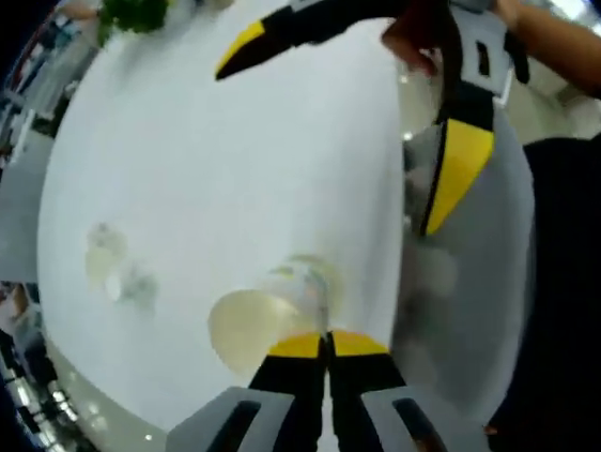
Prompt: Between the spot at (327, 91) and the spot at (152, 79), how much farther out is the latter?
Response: 52 mm

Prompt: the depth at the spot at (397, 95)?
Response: 310 mm

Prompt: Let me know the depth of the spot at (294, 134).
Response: 319 mm

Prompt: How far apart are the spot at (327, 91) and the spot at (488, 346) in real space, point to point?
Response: 424 mm

